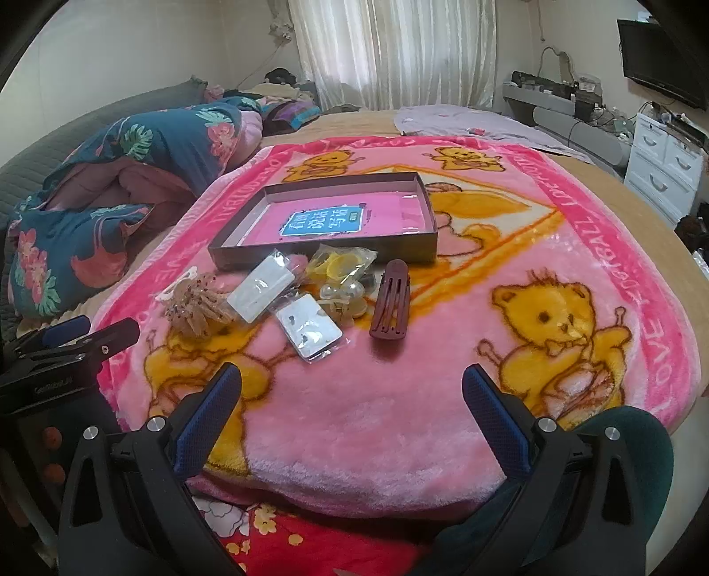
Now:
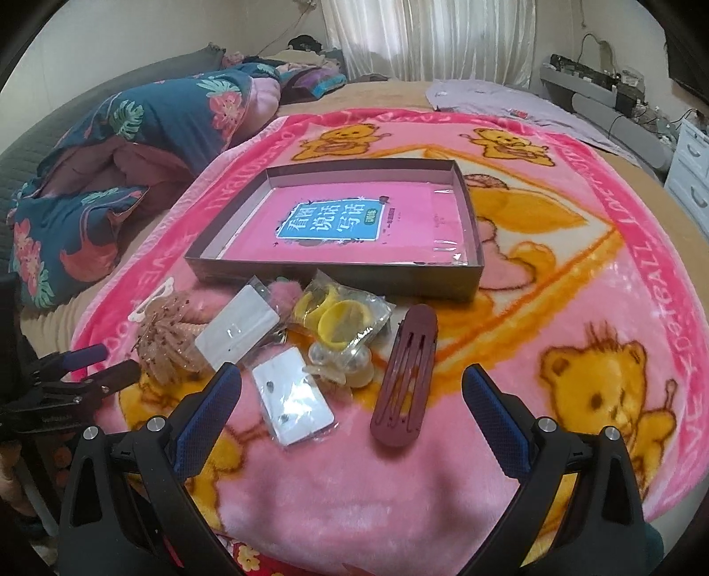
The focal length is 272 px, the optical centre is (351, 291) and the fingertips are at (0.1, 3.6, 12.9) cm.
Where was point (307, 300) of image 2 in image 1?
[313, 263]
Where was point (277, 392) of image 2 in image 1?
[297, 323]
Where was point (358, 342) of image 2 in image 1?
[355, 273]
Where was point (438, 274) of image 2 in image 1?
[406, 245]
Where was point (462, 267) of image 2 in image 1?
[424, 234]
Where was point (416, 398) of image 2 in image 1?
[400, 319]
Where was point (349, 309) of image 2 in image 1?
[346, 258]
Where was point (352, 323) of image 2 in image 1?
[349, 265]
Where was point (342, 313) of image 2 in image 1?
[341, 261]
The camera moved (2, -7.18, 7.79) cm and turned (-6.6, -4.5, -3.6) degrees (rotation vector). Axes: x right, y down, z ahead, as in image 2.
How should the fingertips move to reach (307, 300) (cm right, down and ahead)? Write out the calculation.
Same point in image 1: (313, 263)
Lens distortion: small
With the camera's turn undone = (313, 263) rotated by (6.6, 4.5, 3.6) degrees = (337, 229)
Parallax in y = 229 - 300 = -71 px
Pixels from centre = 229 - 291 = -62 px
Depth = (focal length * move down - pixels from centre * move ahead) / parallax = (272 * (-7.18) - (-62) * 7.79) / (-71) = (-1952.96 - (-482.98)) / (-71) = -1469.98 / (-71) = 20.7 cm
Right of the camera = (x - centre x) * depth / focal length = (307 - 351) * 20.7 / 272 = -3.3 cm
Down from the camera = (y - centre y) * depth / focal length = (300 - 291) * 20.7 / 272 = 0.7 cm
Offset = (right, down, depth) - fingertips = (-3.3, 0.7, 20.7) - (0.1, 3.6, 12.9) = (-3.4, -2.9, 7.8) cm
Between the fingers? no
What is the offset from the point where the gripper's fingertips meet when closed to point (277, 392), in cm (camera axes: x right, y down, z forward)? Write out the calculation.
Same point in image 1: (297, 323)
Lens distortion: too large to triangulate
Depth by eye ≈ 17.5 cm
Right of the camera ≈ -5.2 cm
Down from the camera ≈ 7.1 cm
Offset = (right, down, depth) - fingertips = (-5.2, 7.1, 17.5) - (0.1, 3.6, 12.9) = (-5.3, 3.5, 4.6) cm
Between the fingers? no
